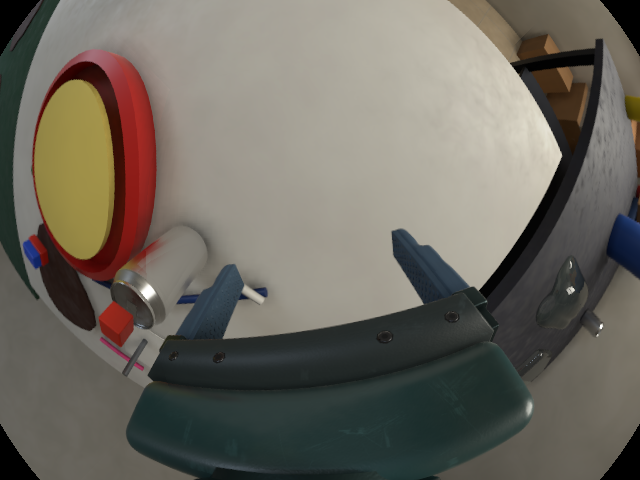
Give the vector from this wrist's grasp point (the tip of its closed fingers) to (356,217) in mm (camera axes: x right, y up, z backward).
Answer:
(53, 44, -139)

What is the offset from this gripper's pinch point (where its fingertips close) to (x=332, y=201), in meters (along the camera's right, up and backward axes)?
(0.021, 0.063, -0.130)

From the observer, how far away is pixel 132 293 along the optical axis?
6.30 inches

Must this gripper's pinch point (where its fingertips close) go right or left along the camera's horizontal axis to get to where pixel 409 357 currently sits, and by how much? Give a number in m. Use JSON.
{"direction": "right", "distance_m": 0.027}

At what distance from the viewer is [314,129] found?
24.4 cm

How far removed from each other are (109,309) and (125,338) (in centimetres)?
3.2

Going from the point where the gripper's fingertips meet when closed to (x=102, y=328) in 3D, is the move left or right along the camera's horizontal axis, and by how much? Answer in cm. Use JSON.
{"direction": "left", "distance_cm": 19.9}

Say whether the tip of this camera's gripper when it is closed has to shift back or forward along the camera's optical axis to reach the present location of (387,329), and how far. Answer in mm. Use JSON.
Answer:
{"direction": "back", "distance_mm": 95}

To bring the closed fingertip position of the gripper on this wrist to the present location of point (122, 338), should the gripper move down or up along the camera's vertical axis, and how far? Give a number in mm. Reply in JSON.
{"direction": "down", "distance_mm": 78}

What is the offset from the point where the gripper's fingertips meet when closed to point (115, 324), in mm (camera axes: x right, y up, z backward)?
(-179, -62, 23)

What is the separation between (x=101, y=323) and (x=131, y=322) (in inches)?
1.28

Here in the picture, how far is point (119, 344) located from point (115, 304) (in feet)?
0.13

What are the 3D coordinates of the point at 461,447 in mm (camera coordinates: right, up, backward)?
(27, -39, -22)

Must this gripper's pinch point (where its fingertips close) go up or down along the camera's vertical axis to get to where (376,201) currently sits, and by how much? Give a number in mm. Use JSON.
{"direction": "up", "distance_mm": 65}

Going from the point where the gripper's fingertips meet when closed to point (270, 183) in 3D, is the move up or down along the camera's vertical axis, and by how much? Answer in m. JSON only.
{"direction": "up", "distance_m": 0.085}

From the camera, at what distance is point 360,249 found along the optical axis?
0.31 meters

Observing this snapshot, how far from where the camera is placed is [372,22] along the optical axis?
0.596ft

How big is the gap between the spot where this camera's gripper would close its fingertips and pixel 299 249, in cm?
15.8

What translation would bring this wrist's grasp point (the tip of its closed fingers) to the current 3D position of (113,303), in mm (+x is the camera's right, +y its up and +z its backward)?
(-193, -47, 11)

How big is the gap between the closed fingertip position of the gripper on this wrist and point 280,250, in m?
0.16
